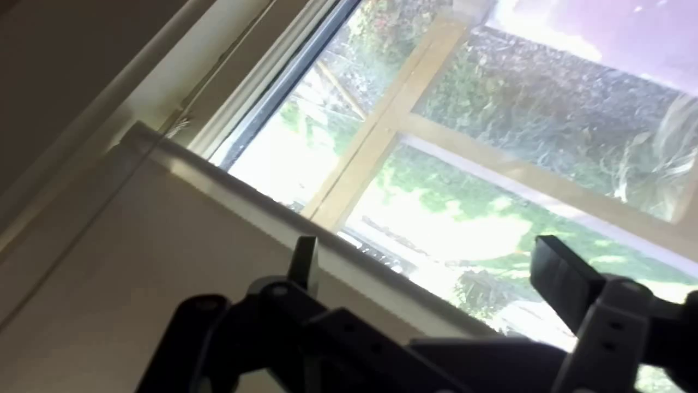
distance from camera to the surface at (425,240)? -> Estimated at 718 mm.
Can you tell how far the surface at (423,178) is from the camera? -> Somewhere near 743 mm.
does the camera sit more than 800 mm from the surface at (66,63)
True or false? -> false
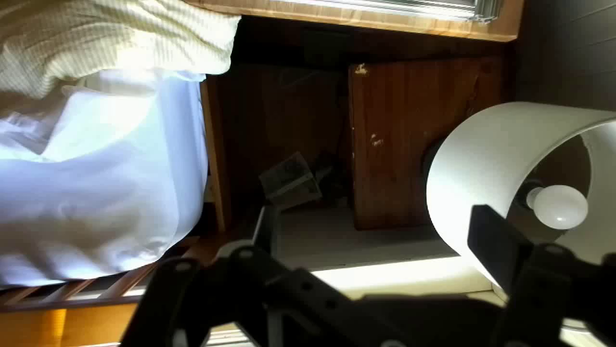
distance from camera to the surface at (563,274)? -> Estimated at 106 mm.
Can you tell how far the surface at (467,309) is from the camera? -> Somewhere near 93 mm.
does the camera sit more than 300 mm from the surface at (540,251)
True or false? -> false
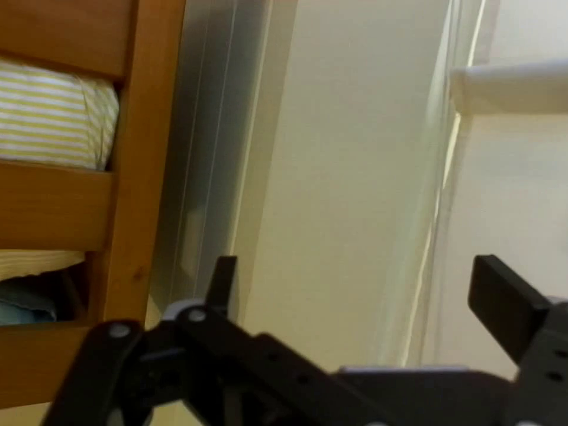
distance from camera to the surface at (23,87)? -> Estimated at 349 mm.
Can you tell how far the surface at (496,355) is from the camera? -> Somewhere near 208 mm.
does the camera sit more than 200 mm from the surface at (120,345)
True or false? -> false
